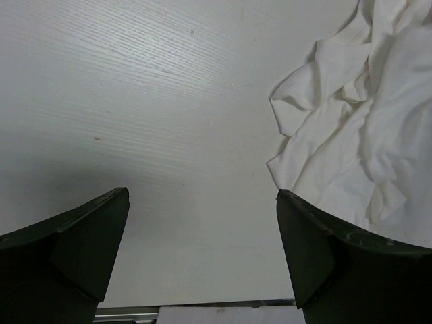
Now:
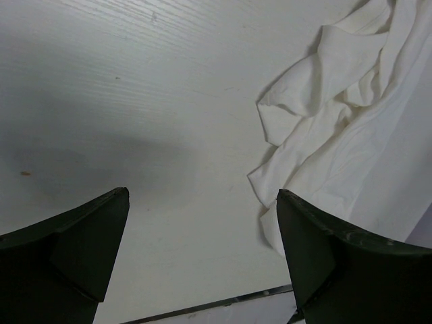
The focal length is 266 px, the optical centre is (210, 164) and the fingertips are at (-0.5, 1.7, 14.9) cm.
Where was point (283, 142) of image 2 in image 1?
[295, 133]
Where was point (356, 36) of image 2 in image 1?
[345, 46]
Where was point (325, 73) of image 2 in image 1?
[323, 73]
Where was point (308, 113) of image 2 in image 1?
[313, 107]
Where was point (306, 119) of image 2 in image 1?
[312, 114]
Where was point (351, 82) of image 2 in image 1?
[346, 80]
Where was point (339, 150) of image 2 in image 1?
[345, 141]
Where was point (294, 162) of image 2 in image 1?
[307, 151]
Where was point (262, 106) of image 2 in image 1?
[274, 101]
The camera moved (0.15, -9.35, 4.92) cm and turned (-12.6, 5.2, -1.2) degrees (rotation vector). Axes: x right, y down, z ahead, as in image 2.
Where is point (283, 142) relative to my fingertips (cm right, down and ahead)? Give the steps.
Match in image 1: (295, 133)
Lens distortion: small
Without the rotation = (295, 133) rotated by (12.6, -5.2, 1.2) degrees = (274, 74)
Disparity in y = 74 - 142 = -68 px
Pixels from centre = 74 - 164 = -90 px
Depth = (focal length * move down - pixels from centre * move ahead) / disparity = (266 * (-9.35) - (-90) * 4.92) / (-68) = (-2487.1 - (-442.8)) / (-68) = -2044.3 / (-68) = 30.1 cm
Right of the camera = (x - centre x) * depth / focal length = (283 - 210) * 30.1 / 266 = 8.3 cm
Down from the camera = (y - centre y) * depth / focal length = (142 - 164) * 30.1 / 266 = -2.5 cm
From the fingertips = (right, down, depth) - fingertips = (8.3, -2.5, 30.1) - (-0.5, 1.7, 14.9) = (8.8, -4.2, 15.2) cm
Between the fingers? no
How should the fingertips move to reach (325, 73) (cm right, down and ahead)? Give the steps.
Match in image 1: (323, 73)
Lens distortion: small
Without the rotation = (323, 73) rotated by (12.6, -5.2, 1.2) degrees = (308, 8)
Disparity in y = 8 - 73 = -65 px
Pixels from centre = 8 - 164 = -156 px
Depth = (focal length * move down - pixels from centre * move ahead) / disparity = (266 * (-9.35) - (-156) * 4.92) / (-65) = (-2487.1 - (-767.52)) / (-65) = -1719.58 / (-65) = 26.5 cm
Right of the camera: about 11.6 cm
Down from the camera: about -9.2 cm
From the fingertips = (right, down, depth) - fingertips = (11.6, -9.2, 26.5) - (-0.5, 1.7, 14.9) = (12.1, -10.9, 11.6) cm
Between the fingers? no
